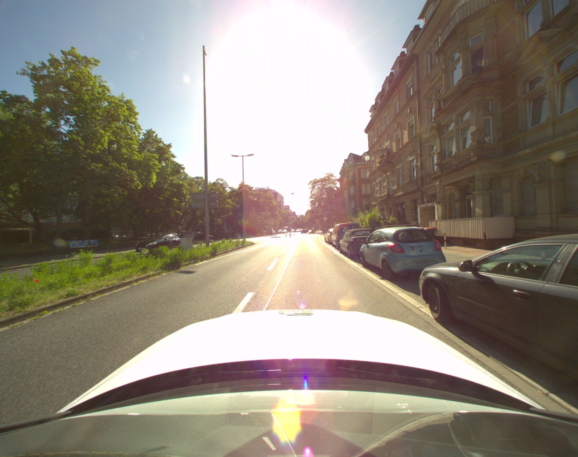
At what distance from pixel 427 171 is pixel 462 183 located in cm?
438

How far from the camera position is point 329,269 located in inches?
315

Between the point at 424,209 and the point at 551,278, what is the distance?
17940 mm

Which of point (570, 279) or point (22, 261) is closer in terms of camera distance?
point (570, 279)

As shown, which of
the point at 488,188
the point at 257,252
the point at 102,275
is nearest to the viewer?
the point at 102,275

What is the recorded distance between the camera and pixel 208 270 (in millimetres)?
8167

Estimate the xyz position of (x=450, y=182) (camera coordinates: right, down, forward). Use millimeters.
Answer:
(9400, -2646, 12889)

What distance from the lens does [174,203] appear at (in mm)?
31441

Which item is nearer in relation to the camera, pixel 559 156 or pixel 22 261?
pixel 559 156

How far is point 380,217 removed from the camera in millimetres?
24404

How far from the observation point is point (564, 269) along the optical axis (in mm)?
1945

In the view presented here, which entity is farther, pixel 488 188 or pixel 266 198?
pixel 266 198

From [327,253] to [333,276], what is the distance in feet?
20.2

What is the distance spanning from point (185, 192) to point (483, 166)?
34546 millimetres

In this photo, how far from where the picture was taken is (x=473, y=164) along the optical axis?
10734 mm

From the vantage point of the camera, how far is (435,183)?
52.4ft

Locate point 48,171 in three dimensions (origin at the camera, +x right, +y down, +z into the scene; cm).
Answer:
(-1762, -399, 1557)

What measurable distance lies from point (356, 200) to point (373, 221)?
2926 cm

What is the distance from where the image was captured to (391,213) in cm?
2564

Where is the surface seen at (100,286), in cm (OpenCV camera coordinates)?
(-480, 145, 539)

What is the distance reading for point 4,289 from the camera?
4.75 metres

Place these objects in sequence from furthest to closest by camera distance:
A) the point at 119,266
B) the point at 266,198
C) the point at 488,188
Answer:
the point at 266,198, the point at 488,188, the point at 119,266

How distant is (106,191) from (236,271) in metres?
22.8
